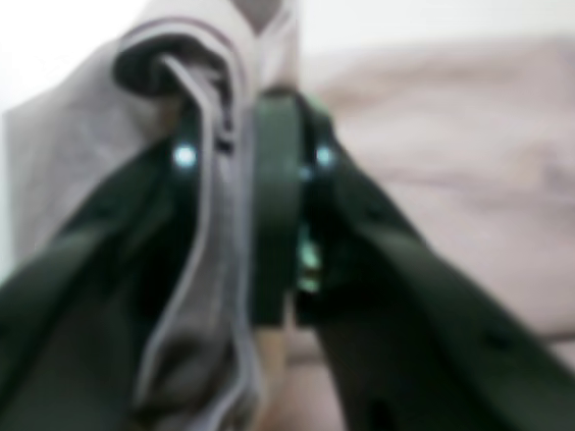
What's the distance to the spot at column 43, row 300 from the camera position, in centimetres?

6.7 centimetres

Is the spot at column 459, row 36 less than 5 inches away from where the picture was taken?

no

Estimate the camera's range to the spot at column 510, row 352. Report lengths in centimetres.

6.5 centimetres

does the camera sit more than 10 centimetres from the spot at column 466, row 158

yes

